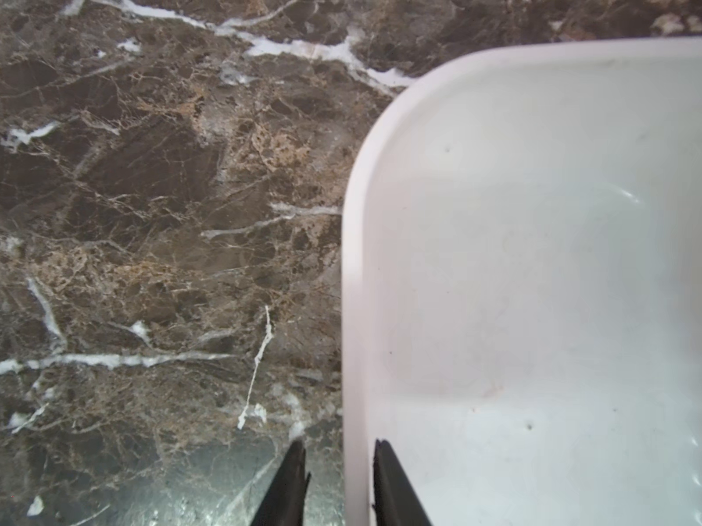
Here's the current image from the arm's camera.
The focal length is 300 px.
The surface at column 180, row 369 is how far from the camera?
[A] 41.6 cm
[B] 14.1 cm
[C] 29.0 cm
[D] 20.2 cm
B
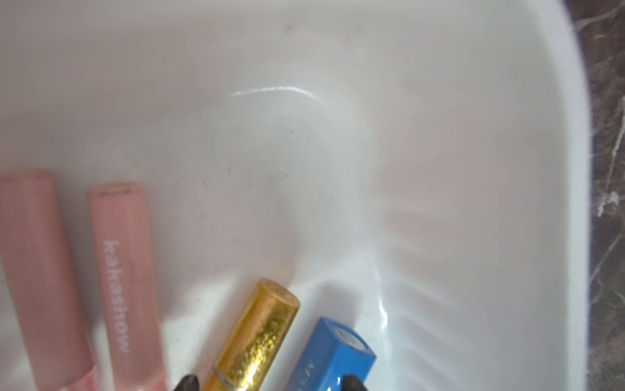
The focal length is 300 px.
The surface at column 580, row 218 is how far from the camera?
[A] 13.8 cm
[B] 7.0 cm
B
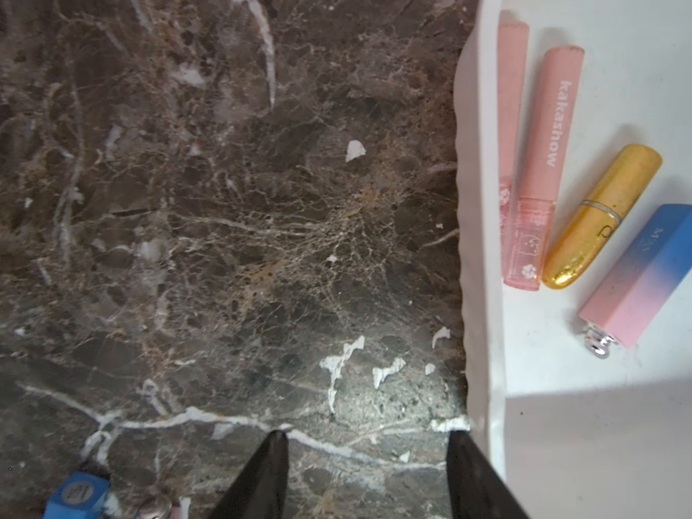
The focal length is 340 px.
The surface at column 305, row 75 is how far from the camera?
[A] 32.8 cm
[B] 16.3 cm
[C] 8.1 cm
B
